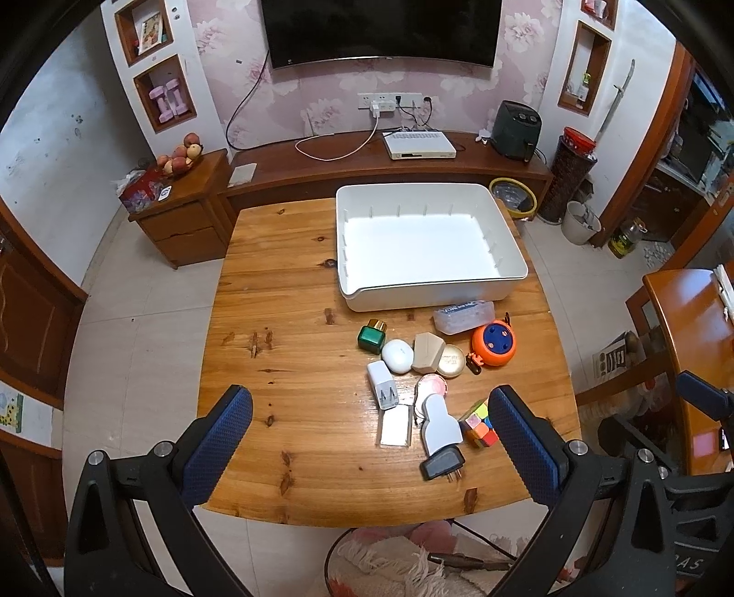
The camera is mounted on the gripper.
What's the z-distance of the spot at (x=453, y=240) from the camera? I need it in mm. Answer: Around 548 millimeters.
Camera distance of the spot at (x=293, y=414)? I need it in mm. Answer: Maybe 392 millimeters.
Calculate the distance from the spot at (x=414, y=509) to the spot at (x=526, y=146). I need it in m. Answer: Estimated: 1.540 meters.
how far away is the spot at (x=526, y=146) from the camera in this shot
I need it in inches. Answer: It's roughly 43.3 inches from the lens.
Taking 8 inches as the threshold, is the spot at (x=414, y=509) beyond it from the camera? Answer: yes
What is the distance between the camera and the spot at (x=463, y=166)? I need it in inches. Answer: Roughly 45.3 inches.
